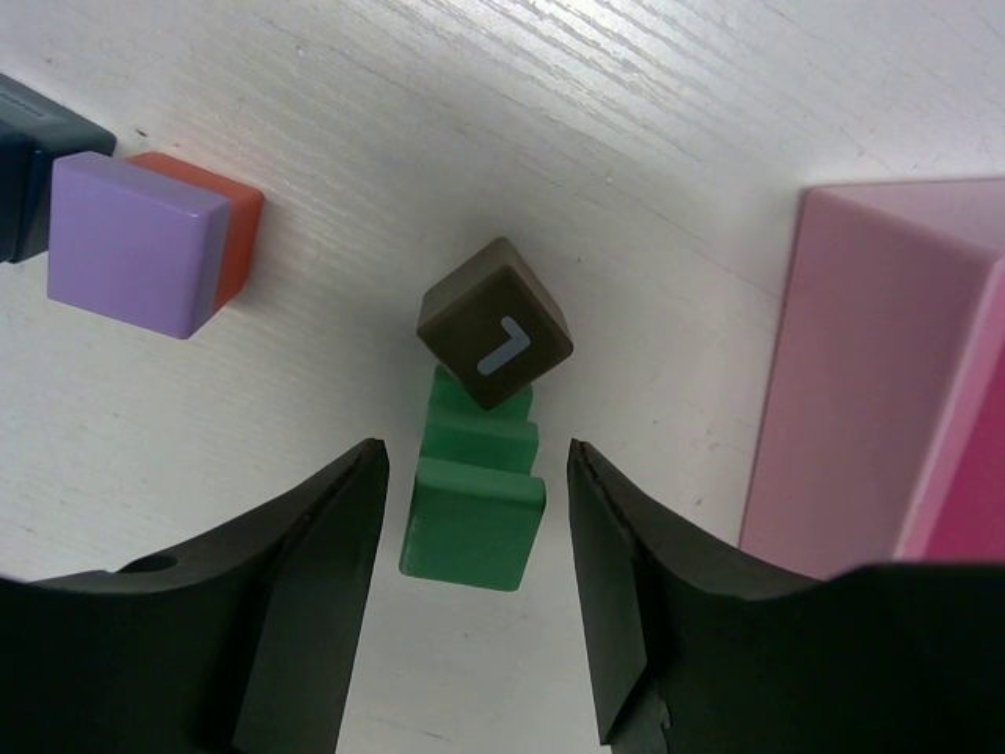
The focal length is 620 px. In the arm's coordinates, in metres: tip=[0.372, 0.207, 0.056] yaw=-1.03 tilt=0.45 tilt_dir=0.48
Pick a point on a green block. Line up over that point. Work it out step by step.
Green block: pixel (476, 517)
Spot straight below the gripper: (476, 454)
Gap right in the picture ~ 0.000 m
Gap up in the picture ~ -0.008 m
Picture right, in the arm's axes = (cos(yaw), sin(yaw)) = (cos(-1.03), sin(-1.03)) = (0.515, -0.857)
Picture up, in the arm's axes = (-sin(yaw), cos(yaw)) = (0.857, 0.515)
Move = gap right * picture right + gap up * picture up = 0.000 * (0.515, -0.857) + (-0.008) * (0.857, 0.515) = (-0.007, -0.004) m
New position = tip + move = (0.372, 0.207) + (-0.007, -0.004) = (0.365, 0.203) m
Length of the move = sqrt((-0.007)**2 + (-0.004)**2) = 0.008 m
Already lined up (within 0.02 m)? 0.008 < 0.02, so yes
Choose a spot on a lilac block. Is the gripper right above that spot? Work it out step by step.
Lilac block: pixel (137, 236)
Spot straight below the gripper: (476, 454)
Gap right in the picture ~ -0.068 m
Gap up in the picture ~ 0.054 m
Picture right, in the arm's axes = (cos(yaw), sin(yaw)) = (cos(-1.03), sin(-1.03)) = (0.515, -0.857)
Picture up, in the arm's axes = (-sin(yaw), cos(yaw)) = (0.857, 0.515)
Move = gap right * picture right + gap up * picture up = -0.068 * (0.515, -0.857) + 0.054 * (0.857, 0.515) = (0.011, 0.086) m
New position = tip + move = (0.372, 0.207) + (0.011, 0.086) = (0.383, 0.293) m
Length of the move = sqrt(0.011**2 + 0.086**2) = 0.087 m
Lined up (within 0.02 m)? 0.087 >= 0.02, so no
